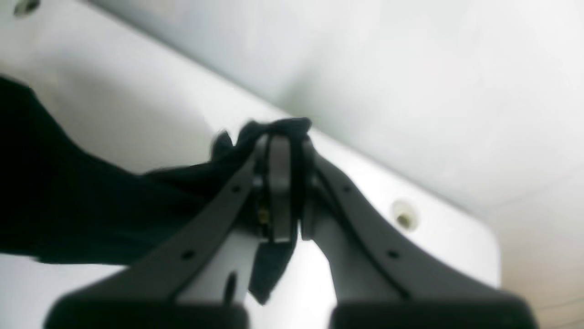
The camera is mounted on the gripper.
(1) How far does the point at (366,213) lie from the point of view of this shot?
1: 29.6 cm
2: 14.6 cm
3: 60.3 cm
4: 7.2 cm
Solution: 4
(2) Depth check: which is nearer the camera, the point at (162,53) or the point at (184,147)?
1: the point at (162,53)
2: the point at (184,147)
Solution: 2
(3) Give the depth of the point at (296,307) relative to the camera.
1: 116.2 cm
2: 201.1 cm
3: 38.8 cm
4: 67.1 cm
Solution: 3
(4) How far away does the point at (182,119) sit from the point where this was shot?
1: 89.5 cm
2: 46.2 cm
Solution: 2
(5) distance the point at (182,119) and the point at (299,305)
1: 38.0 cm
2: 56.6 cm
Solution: 1
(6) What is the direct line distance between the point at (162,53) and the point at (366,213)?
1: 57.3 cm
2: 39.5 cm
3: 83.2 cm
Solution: 1
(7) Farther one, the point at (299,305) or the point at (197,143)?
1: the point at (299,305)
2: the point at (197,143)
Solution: 2
